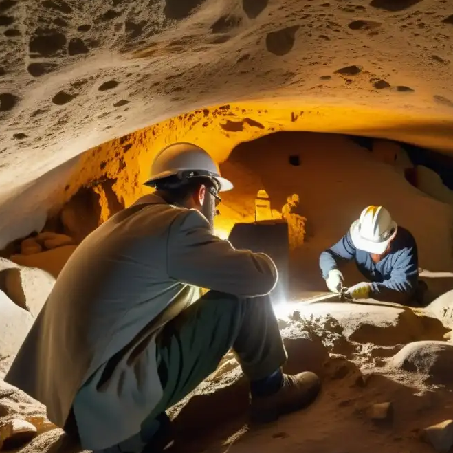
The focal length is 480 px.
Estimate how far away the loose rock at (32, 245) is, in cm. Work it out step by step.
Edge pixels: (20, 246), (42, 246)
Physical size ≈ 21.0 cm
Apparent size = 42 - 20 = 22 px
Depth = focal length * physical size / apparent size = 480 * 21.0 / 22 = 458.2 cm
